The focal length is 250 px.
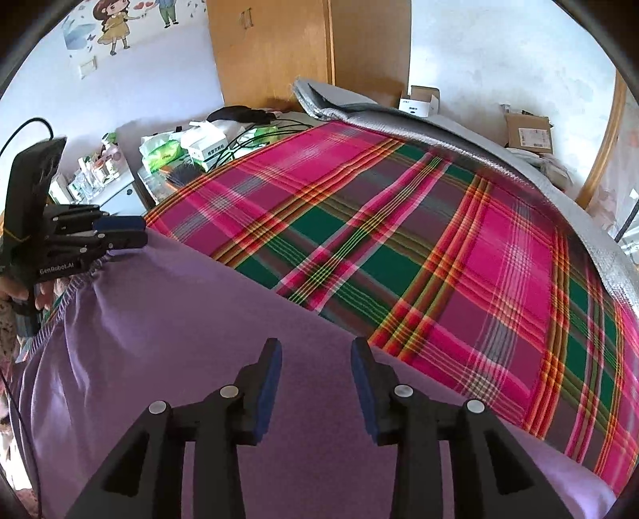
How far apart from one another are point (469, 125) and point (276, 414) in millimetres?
1239

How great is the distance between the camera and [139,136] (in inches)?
33.81

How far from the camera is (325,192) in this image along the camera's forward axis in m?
0.236

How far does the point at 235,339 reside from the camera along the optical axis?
0.145 meters

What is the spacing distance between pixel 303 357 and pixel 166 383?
0.094 m

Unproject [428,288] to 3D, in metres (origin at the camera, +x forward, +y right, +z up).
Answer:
(0.163, 0.080, -0.006)

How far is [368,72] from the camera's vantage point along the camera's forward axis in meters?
0.672

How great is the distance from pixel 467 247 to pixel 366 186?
120 mm

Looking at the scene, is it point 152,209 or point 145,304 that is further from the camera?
point 152,209

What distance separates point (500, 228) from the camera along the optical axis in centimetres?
19.8

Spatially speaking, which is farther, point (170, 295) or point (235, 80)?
point (235, 80)

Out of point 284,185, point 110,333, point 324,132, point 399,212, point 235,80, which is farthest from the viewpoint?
point 235,80

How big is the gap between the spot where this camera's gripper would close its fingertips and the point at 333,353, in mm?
12

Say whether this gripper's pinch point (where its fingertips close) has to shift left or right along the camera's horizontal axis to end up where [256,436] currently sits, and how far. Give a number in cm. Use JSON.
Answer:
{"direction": "left", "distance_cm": 2.0}

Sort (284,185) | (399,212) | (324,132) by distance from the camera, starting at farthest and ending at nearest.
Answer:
(324,132) → (284,185) → (399,212)

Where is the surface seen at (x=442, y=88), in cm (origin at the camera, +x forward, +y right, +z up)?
(75.5, 57.5, 87.9)

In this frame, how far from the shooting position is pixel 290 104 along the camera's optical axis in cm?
78.0

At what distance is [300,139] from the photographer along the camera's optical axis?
1.067 feet

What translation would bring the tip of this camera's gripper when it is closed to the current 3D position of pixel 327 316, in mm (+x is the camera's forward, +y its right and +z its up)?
(27, 6, 13)

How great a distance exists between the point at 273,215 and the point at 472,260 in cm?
18.1

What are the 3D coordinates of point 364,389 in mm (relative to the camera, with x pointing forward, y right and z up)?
(85, 18, -41)

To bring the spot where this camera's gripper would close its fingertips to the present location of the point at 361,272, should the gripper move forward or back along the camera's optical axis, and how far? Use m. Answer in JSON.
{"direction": "forward", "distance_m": 0.046}

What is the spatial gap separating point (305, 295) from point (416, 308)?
7.6cm

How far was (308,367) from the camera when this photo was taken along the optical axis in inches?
5.22

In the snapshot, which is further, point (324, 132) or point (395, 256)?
point (324, 132)

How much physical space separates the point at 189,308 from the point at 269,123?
0.700m

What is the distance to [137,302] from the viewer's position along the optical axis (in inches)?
6.47
